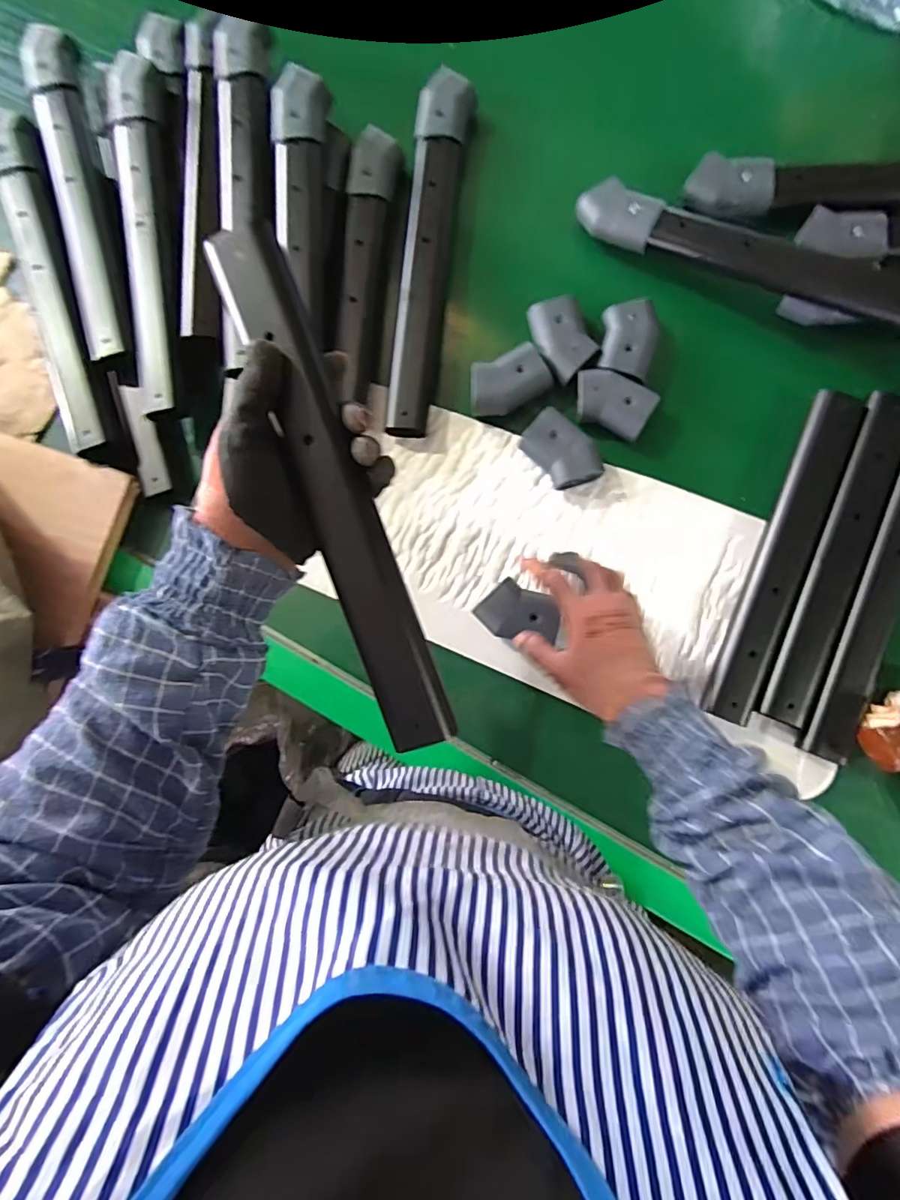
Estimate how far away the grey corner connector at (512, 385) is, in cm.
54.5
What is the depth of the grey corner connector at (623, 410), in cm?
53.1
